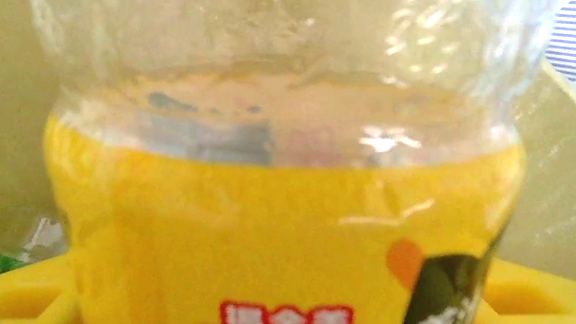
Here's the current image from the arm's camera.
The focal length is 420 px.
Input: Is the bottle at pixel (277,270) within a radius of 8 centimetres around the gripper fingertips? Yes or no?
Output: yes
